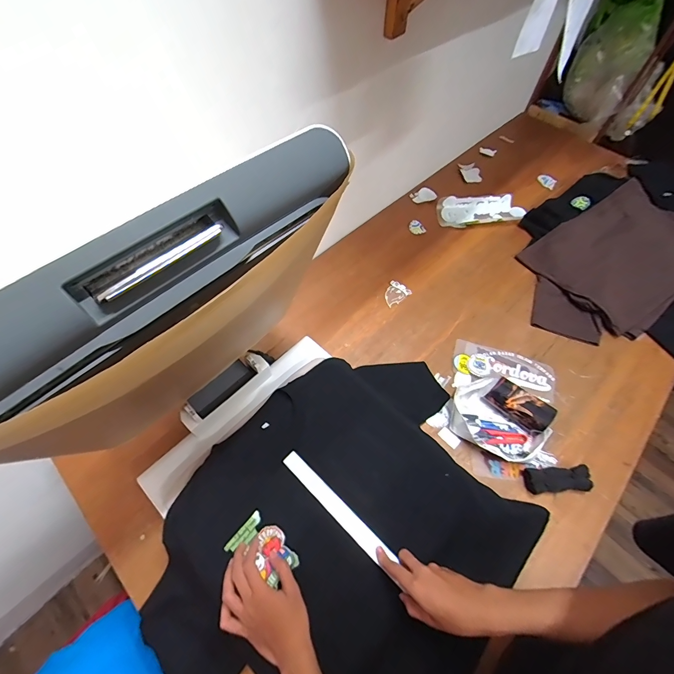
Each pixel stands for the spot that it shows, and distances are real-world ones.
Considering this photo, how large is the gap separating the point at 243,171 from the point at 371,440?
475mm

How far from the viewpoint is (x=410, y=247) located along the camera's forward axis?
1.032 metres

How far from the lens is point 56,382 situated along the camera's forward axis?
0.246 meters

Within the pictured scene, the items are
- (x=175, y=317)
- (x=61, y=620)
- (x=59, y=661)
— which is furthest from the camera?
(x=61, y=620)

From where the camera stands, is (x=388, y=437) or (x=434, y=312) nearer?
(x=388, y=437)

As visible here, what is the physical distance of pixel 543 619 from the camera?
1.350ft

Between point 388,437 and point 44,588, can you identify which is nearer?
point 388,437

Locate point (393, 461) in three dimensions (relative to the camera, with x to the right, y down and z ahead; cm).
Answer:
(10.2, 22.2, 61.1)

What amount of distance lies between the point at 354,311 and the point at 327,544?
0.533m

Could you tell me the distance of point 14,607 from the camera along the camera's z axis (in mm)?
1132

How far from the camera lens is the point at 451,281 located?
95.9cm

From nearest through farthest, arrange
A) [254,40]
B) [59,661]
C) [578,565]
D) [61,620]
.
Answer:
[254,40], [578,565], [59,661], [61,620]

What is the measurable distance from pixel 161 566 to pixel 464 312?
2.865ft

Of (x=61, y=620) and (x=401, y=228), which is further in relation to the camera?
(x=61, y=620)

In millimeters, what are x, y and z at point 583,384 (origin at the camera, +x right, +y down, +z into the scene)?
(597, 116, 828)

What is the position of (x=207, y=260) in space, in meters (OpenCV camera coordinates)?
(-0.113, -0.066, 0.298)

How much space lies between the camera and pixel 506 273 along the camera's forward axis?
1.005 metres

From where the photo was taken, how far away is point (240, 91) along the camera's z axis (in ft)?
1.933

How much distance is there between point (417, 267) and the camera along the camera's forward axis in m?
1.006

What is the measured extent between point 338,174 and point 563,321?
882 mm

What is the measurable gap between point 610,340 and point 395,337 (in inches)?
22.66

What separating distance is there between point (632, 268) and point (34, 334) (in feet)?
4.498

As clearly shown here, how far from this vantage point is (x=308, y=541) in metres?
0.658
